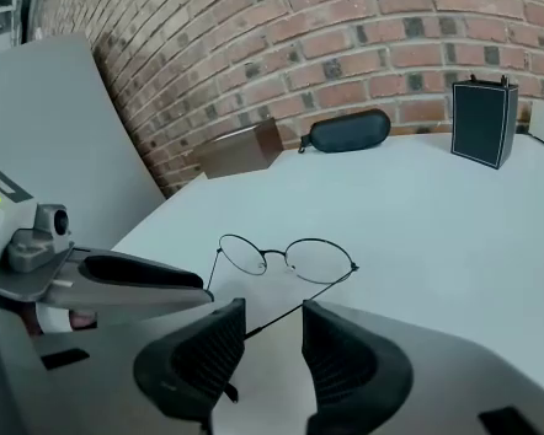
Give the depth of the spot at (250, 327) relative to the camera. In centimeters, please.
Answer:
About 14.5 centimeters.
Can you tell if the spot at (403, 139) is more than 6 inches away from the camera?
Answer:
Yes.
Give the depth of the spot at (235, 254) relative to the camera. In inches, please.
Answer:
About 8.8 inches.
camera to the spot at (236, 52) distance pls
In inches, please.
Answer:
About 14.2 inches.
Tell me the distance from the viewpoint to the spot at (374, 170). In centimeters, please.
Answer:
About 26.9 centimeters.
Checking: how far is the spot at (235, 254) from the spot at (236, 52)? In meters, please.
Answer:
About 0.478 meters.
